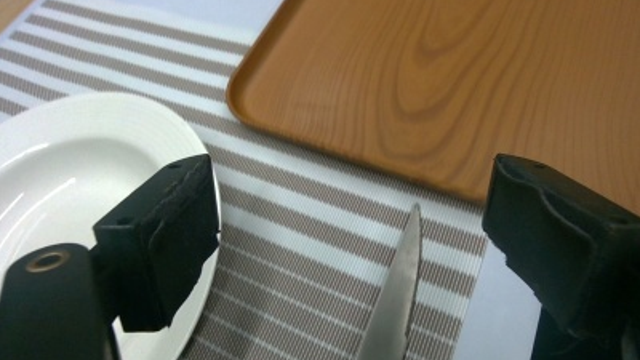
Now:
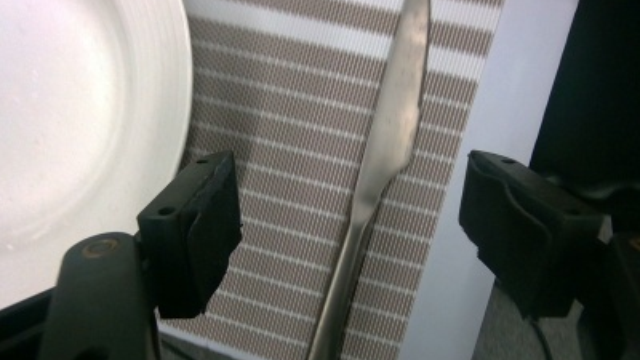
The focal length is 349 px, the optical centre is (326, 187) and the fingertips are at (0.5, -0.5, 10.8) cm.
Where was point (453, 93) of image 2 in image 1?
[439, 327]
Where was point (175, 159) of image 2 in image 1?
out of view
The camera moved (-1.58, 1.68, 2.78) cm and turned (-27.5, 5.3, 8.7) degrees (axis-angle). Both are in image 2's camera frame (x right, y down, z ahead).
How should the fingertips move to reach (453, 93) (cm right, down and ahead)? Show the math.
In image 1: (439, 327)
Lens distortion: small
Corrected for the turn = (439, 327) rotated by (27.5, -5.3, -8.7) degrees = (404, 137)
Disparity in x = 404 - 453 = -49 px
Pixels from centre = 404 - 326 = 78 px
Depth = (focal length · move right - pixels from centre · move ahead) / disparity = (349 · (-1.58) - 78 · 2.78) / (-49) = (-551.42 - 216.84) / (-49) = -768.26 / (-49) = 15.7 cm
Right of the camera = (x - centre x) · depth / focal length = (453 - 326) · 15.7 / 349 = 5.7 cm
Down from the camera = (y - centre y) · depth / focal length = (93 - 187) · 15.7 / 349 = -4.2 cm
Offset = (right, down, depth) - fingertips = (5.7, -4.2, 15.7) - (0.5, -0.5, 10.8) = (5.2, -3.7, 4.9) cm
Would closing now pinch that exact spot? no
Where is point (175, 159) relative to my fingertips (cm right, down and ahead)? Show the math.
In image 1: out of view, so can't triangulate
Depth by eye ≈ 13.6 cm
Right of the camera = (x - centre x) · depth / focal length = (175 - 326) · 13.6 / 349 = -5.9 cm
Down from the camera = (y - centre y) · depth / focal length = (159 - 187) · 13.6 / 349 = -1.1 cm
Offset = (right, down, depth) - fingertips = (-5.9, -1.1, 13.6) - (0.5, -0.5, 10.8) = (-6.4, -0.6, 2.8) cm
Would closing now pinch that exact spot? no
